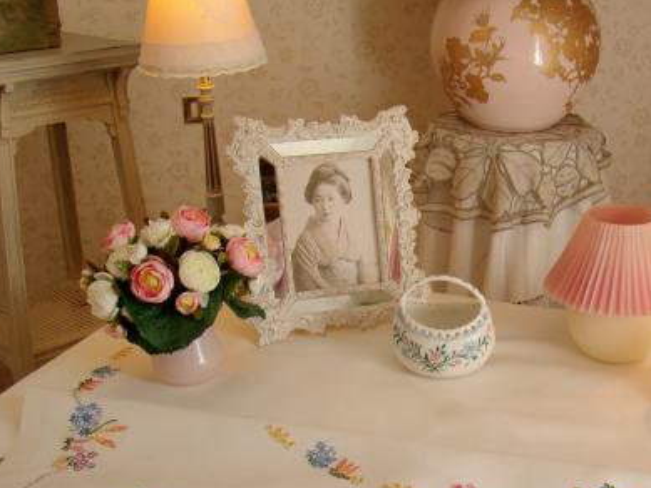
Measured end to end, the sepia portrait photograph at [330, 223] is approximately 0.15m.
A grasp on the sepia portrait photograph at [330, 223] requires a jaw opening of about 0.10m.
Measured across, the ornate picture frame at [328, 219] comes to 0.19m.
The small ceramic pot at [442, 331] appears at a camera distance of 1.38m.
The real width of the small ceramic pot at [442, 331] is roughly 0.11m.
